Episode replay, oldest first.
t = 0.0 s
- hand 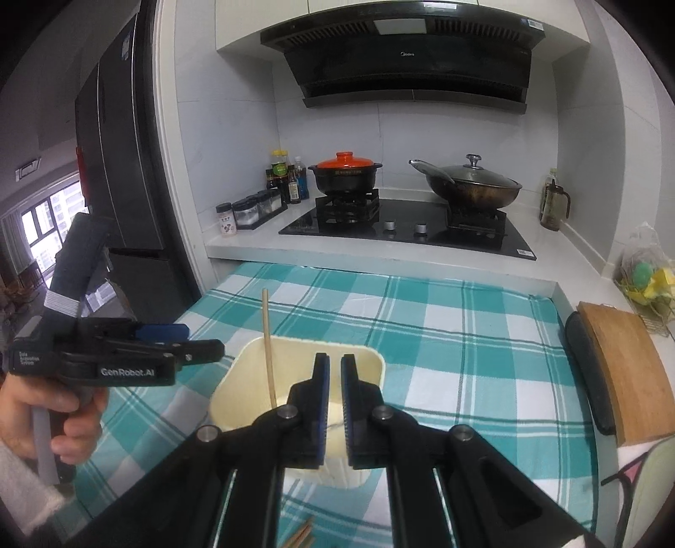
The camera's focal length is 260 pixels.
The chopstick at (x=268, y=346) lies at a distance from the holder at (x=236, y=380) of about 55 millimeters.
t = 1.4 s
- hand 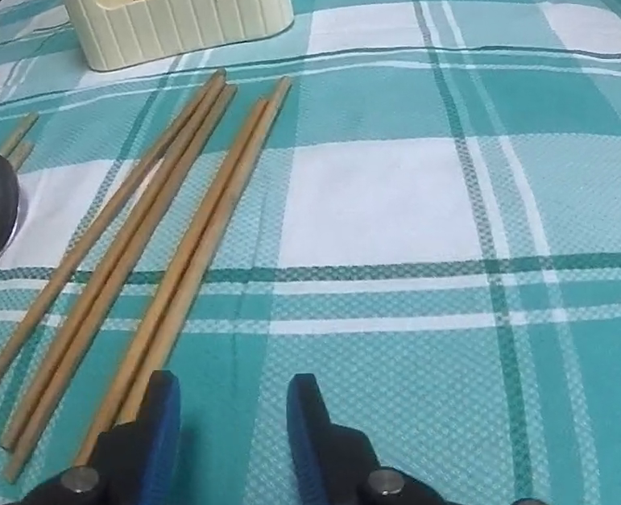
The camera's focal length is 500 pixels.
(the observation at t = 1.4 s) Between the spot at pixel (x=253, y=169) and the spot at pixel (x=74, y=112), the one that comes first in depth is the spot at pixel (x=253, y=169).
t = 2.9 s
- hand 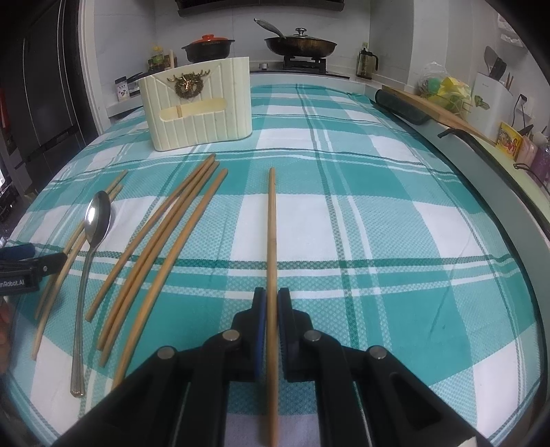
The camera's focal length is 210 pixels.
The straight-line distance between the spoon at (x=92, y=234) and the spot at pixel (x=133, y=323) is 111 millimeters.
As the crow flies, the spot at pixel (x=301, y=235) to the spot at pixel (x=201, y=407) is 135 millimeters.
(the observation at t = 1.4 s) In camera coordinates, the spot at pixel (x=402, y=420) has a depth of 138 millimeters.
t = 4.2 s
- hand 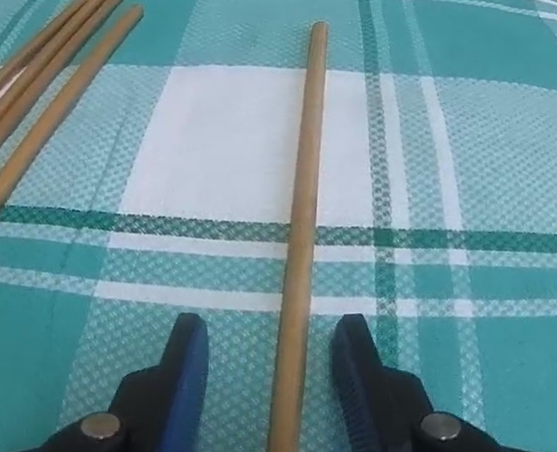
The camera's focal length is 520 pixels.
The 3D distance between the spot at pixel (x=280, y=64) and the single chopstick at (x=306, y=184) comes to 63 millimeters.
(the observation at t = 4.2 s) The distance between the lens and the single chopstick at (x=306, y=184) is 156 millimeters.
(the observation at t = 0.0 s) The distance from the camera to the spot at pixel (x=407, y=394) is 345 millimeters.
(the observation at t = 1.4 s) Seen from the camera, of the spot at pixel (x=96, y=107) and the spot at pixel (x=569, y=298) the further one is the spot at pixel (x=96, y=107).
